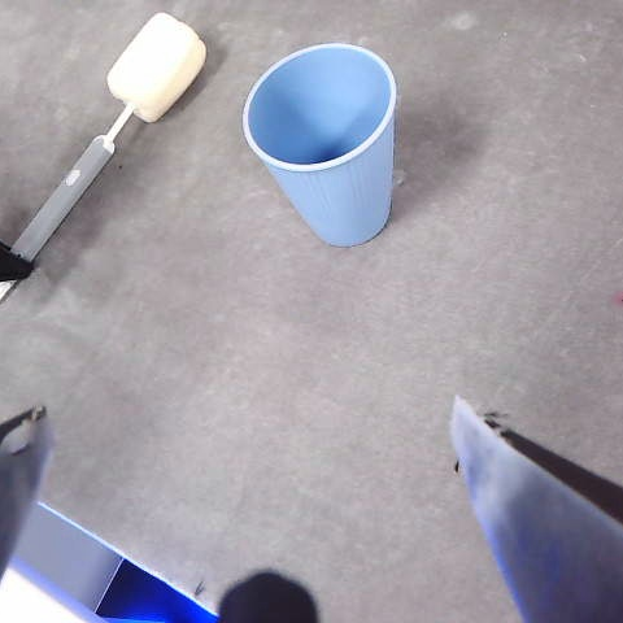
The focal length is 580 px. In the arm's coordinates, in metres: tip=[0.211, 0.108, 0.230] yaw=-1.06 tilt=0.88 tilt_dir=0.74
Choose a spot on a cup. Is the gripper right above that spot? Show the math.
Cup: pixel (332, 143)
Where the gripper would land: (362, 535)
Error right in the picture ≈ 0.004 m
Error up in the picture ≈ 0.242 m
Picture right, in the arm's axes = (cos(yaw), sin(yaw)) = (cos(-1.06), sin(-1.06)) = (0.489, -0.872)
Picture up, in the arm's axes = (-sin(yaw), cos(yaw)) = (0.872, 0.489)
Move = error right · picture right + error up · picture up = 0.004 · (0.489, -0.872) + 0.242 · (0.872, 0.489) = (0.213, 0.115) m
Goal = tip + move = (0.211, 0.108) + (0.213, 0.115) = (0.424, 0.223) m
Length of the move = √(0.213² + 0.115²) = 0.242 m
Lined up (within 0.02 m)? 0.242 ≥ 0.02, so no
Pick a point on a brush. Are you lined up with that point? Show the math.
Brush: pixel (74, 196)
Where the gripper would land: (362, 535)
Error right in the picture ≈ -0.219 m
Error up in the picture ≈ 0.273 m
Picture right, in the arm's axes = (cos(yaw), sin(yaw)) = (cos(-1.06), sin(-1.06)) = (0.489, -0.872)
Picture up, in the arm's axes = (-sin(yaw), cos(yaw)) = (0.872, 0.489)
Move = error right · picture right + error up · picture up = -0.219 · (0.489, -0.872) + 0.273 · (0.872, 0.489) = (0.131, 0.324) m
Goal = tip + move = (0.211, 0.108) + (0.131, 0.324) = (0.342, 0.432) m
Length of the move = √(0.131² + 0.324²) = 0.349 m
Lined up (within 0.02 m)? 0.349 ≥ 0.02, so no
